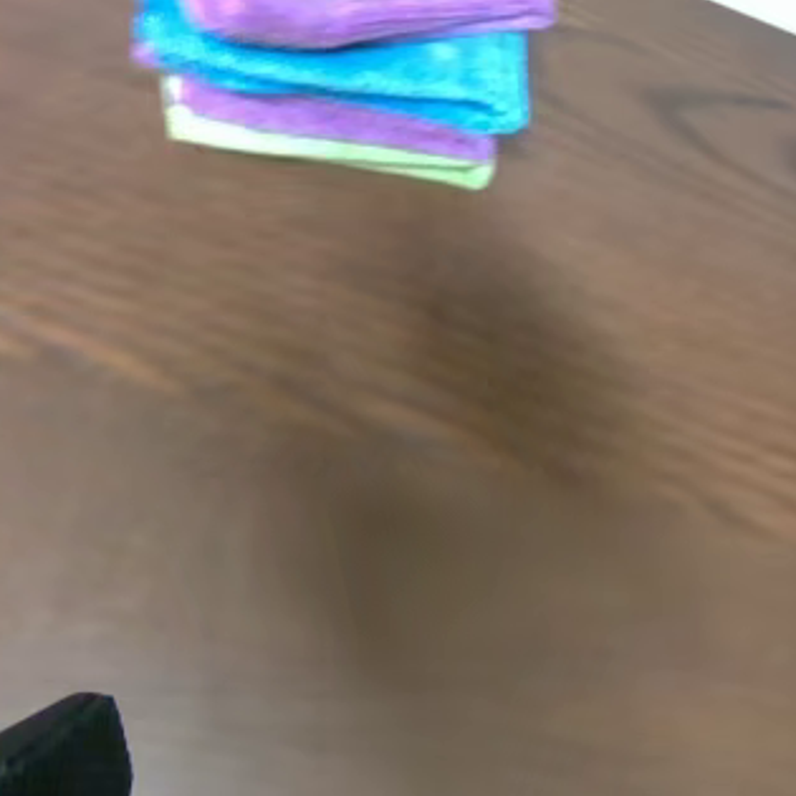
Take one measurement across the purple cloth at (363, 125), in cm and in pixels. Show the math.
Physical size ~ 14.1 cm
Edges: (177, 96), (494, 146)
Apparent size = sqrt((494 - 177)**2 + (146 - 96)**2) = 321 px
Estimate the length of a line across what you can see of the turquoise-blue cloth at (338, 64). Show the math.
Physical size ~ 15.9 cm
Edges: (137, 41), (527, 86)
Apparent size = sqrt((527 - 137)**2 + (86 - 41)**2) = 393 px
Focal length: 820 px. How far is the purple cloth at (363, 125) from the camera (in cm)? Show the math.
Depth = focal length * physical size / apparent size = 820 * 14.1 / 321 = 36.0 cm
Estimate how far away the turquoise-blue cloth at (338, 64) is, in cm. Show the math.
Depth = focal length * physical size / apparent size = 820 * 15.9 / 393 = 33.2 cm
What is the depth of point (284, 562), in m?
0.329
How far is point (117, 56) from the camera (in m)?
0.381
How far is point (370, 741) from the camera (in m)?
0.316
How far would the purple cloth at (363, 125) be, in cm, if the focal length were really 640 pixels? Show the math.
Depth = focal length * physical size / apparent size = 640 * 14.1 / 321 = 28.1 cm
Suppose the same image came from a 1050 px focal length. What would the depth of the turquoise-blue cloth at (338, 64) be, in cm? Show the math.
Depth = focal length * physical size / apparent size = 1050 * 15.9 / 393 = 42.5 cm
